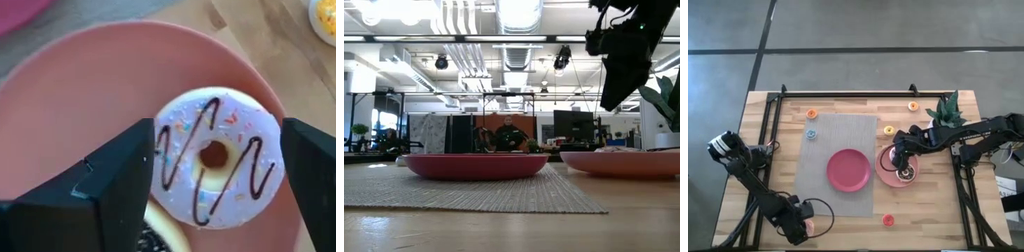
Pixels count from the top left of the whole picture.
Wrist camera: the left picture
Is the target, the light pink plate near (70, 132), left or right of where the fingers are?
Left
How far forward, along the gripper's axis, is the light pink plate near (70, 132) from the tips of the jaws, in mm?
About 80 millimeters
